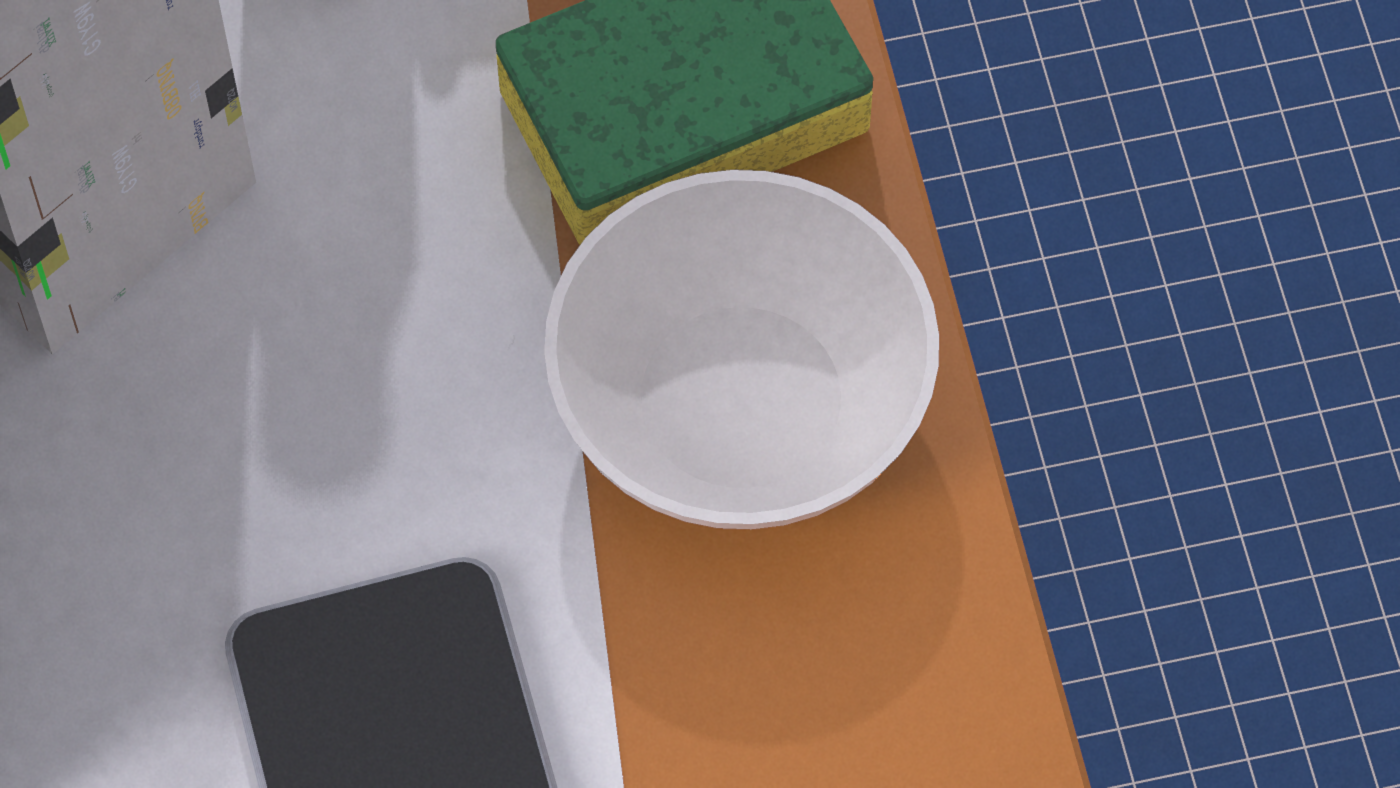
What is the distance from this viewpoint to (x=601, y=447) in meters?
1.039

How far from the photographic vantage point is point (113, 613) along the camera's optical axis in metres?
1.042

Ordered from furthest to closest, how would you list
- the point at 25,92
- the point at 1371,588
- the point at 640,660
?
1. the point at 1371,588
2. the point at 640,660
3. the point at 25,92

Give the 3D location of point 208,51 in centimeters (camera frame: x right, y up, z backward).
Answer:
(-12.2, 8.5, -102.5)

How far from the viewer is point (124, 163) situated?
1.031 m

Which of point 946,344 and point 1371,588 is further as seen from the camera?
point 1371,588

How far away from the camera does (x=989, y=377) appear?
1.902 m

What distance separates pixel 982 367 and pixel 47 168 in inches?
37.29

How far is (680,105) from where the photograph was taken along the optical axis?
1074 millimetres

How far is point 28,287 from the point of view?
1.040 metres

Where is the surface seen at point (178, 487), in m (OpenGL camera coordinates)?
(-0.134, -0.024, -1.057)

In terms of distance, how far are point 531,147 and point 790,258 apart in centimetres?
7.8

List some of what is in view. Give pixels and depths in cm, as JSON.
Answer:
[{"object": "bowl", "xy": [741, 348], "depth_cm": 107.0}]

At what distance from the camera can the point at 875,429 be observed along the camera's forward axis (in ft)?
3.442

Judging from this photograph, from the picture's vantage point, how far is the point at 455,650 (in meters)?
1.029

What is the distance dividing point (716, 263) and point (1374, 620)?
84.3cm

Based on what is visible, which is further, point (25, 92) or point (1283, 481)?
point (1283, 481)

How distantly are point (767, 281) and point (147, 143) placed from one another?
0.164 metres
